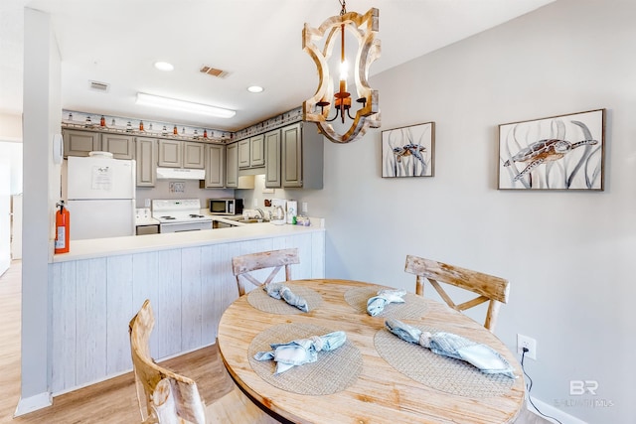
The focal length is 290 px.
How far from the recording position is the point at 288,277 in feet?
6.53

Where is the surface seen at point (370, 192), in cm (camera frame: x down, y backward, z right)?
(-18, -267, 48)

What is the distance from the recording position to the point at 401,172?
2.37 m

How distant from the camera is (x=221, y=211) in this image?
489 cm

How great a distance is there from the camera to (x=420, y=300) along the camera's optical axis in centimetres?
144

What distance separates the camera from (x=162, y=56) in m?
2.24

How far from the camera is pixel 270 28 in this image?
1854mm

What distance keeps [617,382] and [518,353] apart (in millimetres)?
433

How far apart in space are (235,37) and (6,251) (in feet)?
16.5

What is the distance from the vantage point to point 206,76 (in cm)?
263

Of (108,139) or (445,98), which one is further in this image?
(108,139)

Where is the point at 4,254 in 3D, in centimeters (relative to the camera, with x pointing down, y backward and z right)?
(62, -421, -452)

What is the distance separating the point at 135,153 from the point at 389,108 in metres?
3.45

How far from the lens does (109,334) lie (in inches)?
77.9

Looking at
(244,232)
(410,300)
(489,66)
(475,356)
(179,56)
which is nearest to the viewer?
(475,356)

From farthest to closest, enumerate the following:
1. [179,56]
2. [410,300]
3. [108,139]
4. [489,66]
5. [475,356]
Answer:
[108,139]
[179,56]
[489,66]
[410,300]
[475,356]

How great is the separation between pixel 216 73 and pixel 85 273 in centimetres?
185

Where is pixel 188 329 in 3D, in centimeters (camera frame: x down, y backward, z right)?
(93, -232, -103)

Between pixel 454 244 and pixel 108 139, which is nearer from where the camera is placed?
pixel 454 244

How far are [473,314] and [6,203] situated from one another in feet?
20.9

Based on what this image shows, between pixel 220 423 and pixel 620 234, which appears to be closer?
pixel 220 423

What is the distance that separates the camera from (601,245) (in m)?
1.50

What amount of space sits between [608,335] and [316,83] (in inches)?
106
